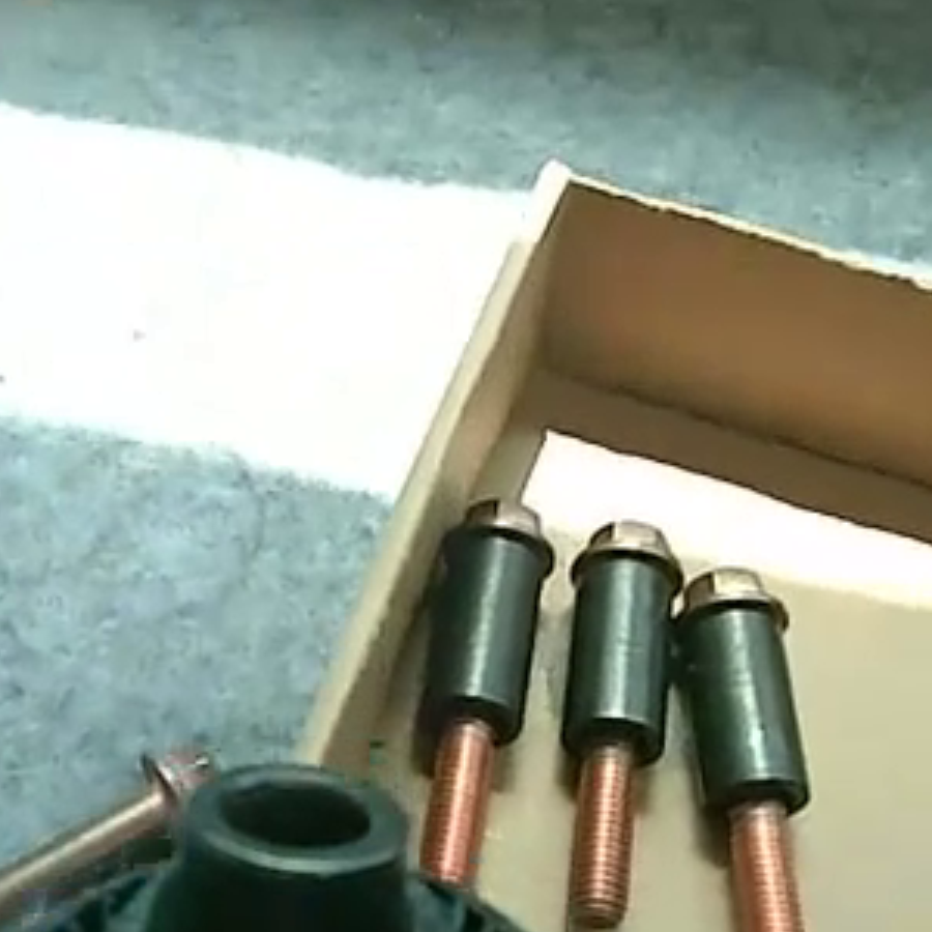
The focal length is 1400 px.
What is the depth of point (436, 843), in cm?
22.6
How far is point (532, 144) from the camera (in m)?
0.34
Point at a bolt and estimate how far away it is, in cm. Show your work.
Pixel: (750, 765)
Opposite edges: (701, 789), (805, 776)
Size in pixels = √((805 − 701)² + (789 − 776)²) = 105 px
Actual size ≈ 1.7 cm
Depth = focal length × actual size / size in pixels = 1400 × 1.7 / 105 = 22.7 cm
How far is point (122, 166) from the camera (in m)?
0.33
